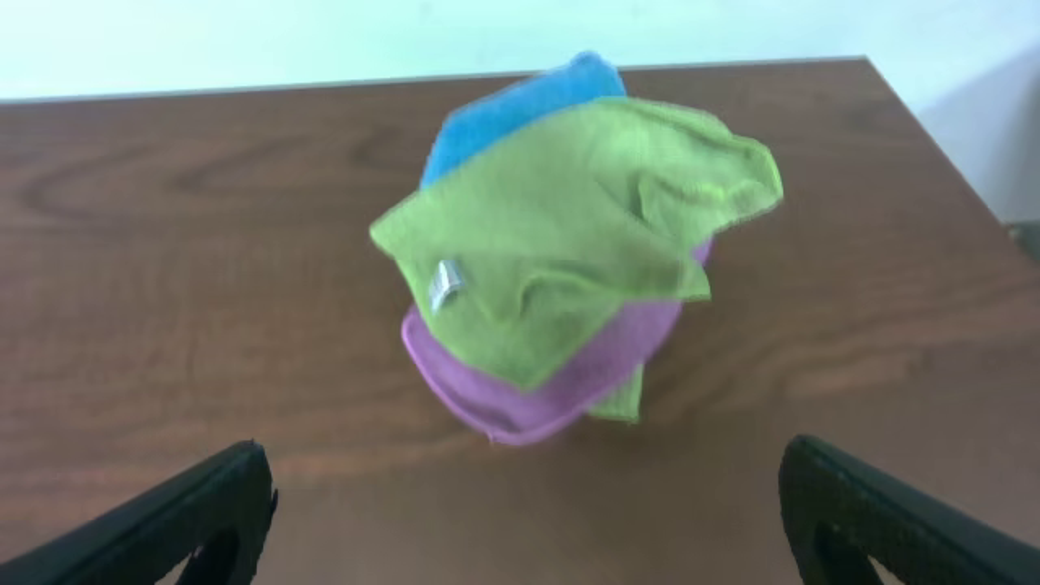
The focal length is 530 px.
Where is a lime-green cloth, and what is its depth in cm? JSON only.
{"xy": [569, 218], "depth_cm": 29.3}
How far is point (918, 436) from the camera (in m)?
0.357
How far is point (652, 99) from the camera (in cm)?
50.8
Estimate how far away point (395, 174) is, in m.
0.432
